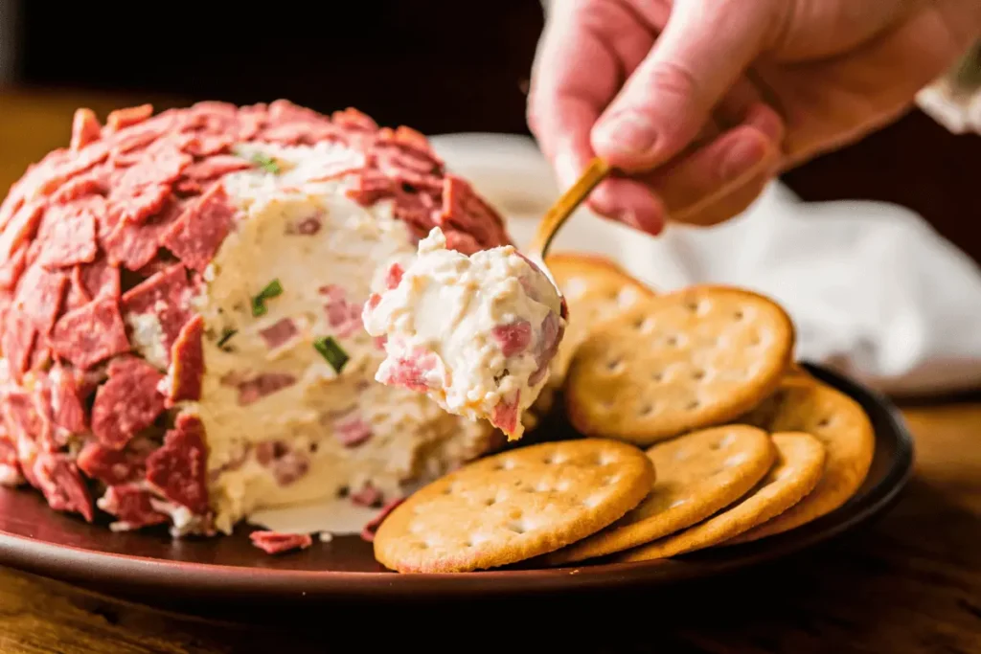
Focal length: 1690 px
Tell me the distance from the camera to the red meat flake @ (181, 464). (Unit: centimeters) 28.4 cm
Can you tell if the stack of cracker @ (650, 439) is more than 12 cm away from the camera? Answer yes or no. yes
Along the viewing direction, how far away is the spoon (centimeters)? 29.6 cm
How far would I have to move to get from the cracker @ (514, 507) to the point at (376, 436) in a straight line (centimeters)? 3.9 cm
what is distance of the cracker @ (514, 507) to the camera
(Unit: centimeters) 26.8 cm
How far off is the point at (376, 436) from whoever took this picture (centimeters)? 29.7 cm
Work out how far the point at (51, 362) is from the camera's viewpoint. (Unit: centimeters) 28.5 cm
Find the real distance, not the image one, between the red meat flake @ (181, 464) and the stack of cracker @ (650, 439). (Unit: centimeters) 8.1 cm
